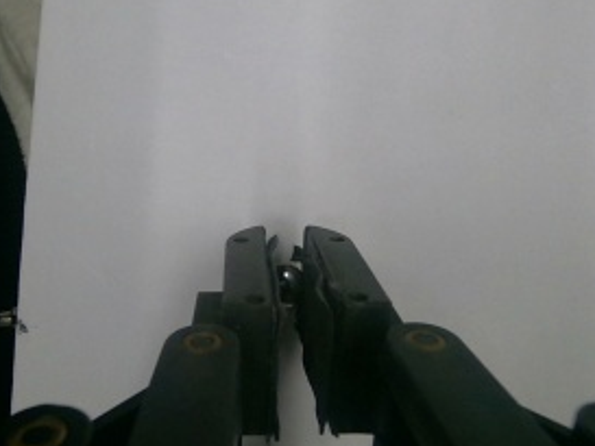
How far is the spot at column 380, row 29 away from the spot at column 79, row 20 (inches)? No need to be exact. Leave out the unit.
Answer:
3
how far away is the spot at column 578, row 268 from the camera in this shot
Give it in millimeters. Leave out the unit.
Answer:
121
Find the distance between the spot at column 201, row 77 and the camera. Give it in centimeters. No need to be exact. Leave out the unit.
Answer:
12
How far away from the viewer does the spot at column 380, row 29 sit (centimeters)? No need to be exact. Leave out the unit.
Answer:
12
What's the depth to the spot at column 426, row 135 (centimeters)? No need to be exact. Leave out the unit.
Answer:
12
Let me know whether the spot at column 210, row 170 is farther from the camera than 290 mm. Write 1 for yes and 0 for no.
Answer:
0
